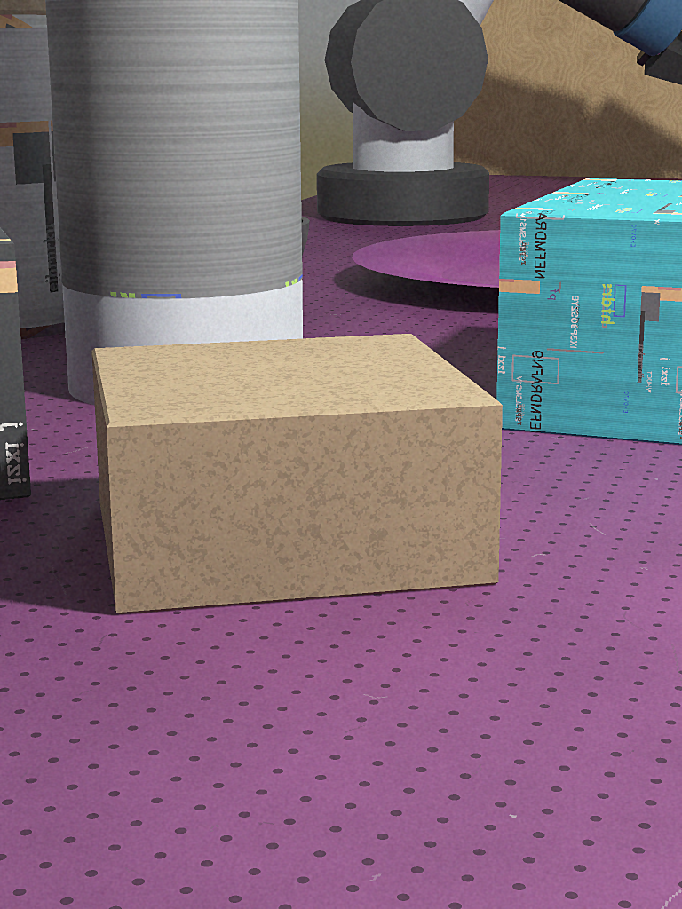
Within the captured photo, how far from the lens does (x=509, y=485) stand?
1.419 ft

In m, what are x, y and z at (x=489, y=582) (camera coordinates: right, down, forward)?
(0.035, 0.030, 0.353)

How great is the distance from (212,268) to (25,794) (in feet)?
0.92

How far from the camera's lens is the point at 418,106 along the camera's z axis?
100.9cm

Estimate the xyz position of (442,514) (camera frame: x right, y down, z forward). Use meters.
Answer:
(0.024, 0.014, 0.346)

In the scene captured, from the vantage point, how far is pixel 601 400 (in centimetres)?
47.8

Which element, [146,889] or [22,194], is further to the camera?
[22,194]

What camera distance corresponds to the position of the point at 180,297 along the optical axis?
1.668ft

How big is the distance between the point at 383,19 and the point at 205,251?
1.761 ft

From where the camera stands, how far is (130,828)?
246 millimetres

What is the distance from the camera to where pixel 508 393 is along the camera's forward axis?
0.49 m

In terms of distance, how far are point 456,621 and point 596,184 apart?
280 millimetres

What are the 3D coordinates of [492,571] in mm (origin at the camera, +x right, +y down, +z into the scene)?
(36, 28, 352)

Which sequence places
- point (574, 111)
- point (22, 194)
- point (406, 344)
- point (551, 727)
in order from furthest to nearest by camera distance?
point (574, 111), point (22, 194), point (406, 344), point (551, 727)

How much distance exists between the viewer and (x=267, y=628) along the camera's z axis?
329mm

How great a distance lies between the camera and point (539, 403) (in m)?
0.48

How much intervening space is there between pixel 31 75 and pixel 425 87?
1.443 ft

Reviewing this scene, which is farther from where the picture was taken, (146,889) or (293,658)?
(293,658)

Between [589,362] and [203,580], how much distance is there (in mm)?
186

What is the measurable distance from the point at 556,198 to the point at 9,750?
0.31 metres

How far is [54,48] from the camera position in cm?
50.8

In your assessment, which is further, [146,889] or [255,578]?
[255,578]

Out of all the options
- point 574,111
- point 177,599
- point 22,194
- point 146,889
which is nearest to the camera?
point 146,889
